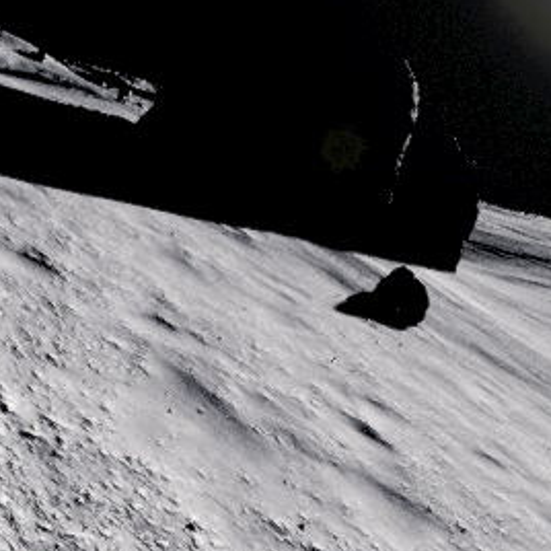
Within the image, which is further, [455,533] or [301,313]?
[301,313]

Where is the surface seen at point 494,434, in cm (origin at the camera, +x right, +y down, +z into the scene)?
(290, 210, 913)

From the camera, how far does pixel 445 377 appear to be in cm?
1094

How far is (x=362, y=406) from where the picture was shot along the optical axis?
7.45m

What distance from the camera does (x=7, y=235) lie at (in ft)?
22.2

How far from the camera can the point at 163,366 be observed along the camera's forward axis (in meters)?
5.71

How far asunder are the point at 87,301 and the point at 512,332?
20.0 m

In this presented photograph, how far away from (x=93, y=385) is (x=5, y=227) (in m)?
3.04

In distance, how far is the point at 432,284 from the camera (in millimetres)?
24080

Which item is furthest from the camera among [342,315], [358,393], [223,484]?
[342,315]

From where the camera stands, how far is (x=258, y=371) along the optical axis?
6.80 meters

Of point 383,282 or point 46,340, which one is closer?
point 46,340

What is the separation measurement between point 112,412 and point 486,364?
37.9 feet

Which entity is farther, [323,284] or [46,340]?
[323,284]

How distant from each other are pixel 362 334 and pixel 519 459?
119 inches

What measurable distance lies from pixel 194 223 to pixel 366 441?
7249 mm

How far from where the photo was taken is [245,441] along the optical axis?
5200 millimetres

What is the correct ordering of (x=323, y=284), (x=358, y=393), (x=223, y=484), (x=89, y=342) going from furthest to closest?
1. (x=323, y=284)
2. (x=358, y=393)
3. (x=89, y=342)
4. (x=223, y=484)

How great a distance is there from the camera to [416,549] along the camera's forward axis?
16.3 feet

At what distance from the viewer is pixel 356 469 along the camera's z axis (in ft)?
18.9

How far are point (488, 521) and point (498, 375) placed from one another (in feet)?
27.8

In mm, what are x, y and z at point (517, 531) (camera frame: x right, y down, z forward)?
(2175, 2301, 6298)

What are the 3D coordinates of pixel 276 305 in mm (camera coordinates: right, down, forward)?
(-4, 421, 9762)
